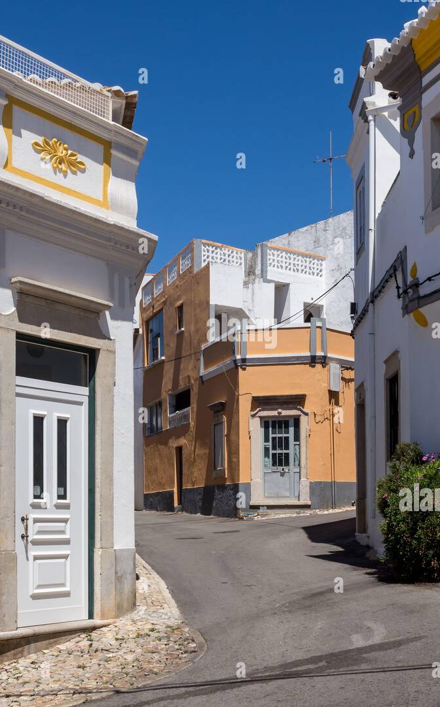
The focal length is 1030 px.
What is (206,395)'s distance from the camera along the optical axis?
102 ft

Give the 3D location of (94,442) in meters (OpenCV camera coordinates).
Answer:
(-1.38, 0.98, 11.34)

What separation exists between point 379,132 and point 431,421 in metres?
6.42

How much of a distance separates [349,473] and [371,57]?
1305 cm

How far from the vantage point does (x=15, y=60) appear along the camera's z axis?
11035mm

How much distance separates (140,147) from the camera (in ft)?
40.0

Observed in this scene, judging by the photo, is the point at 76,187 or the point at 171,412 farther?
the point at 171,412

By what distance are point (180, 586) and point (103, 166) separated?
214 inches

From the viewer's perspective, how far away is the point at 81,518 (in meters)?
11.1

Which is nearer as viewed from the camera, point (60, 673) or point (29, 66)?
point (60, 673)

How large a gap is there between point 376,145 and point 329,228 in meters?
18.9

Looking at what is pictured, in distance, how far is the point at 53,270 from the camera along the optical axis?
35.9 feet

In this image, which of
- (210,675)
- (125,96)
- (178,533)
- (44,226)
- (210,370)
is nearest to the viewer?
(210,675)

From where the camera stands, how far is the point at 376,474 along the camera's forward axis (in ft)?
55.7

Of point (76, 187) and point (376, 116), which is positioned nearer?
point (76, 187)

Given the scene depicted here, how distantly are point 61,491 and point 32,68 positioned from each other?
461 cm

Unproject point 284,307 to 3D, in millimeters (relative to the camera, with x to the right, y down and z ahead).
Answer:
(2158, -1525, 34350)

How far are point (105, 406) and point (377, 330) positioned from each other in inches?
288

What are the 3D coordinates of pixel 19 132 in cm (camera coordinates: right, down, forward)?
(-209, -230, 1078)

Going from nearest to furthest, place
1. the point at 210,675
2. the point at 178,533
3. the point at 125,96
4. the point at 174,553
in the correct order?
the point at 210,675 → the point at 125,96 → the point at 174,553 → the point at 178,533

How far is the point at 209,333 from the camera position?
31.6 m

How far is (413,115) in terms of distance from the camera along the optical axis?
14449mm

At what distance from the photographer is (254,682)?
8046 mm
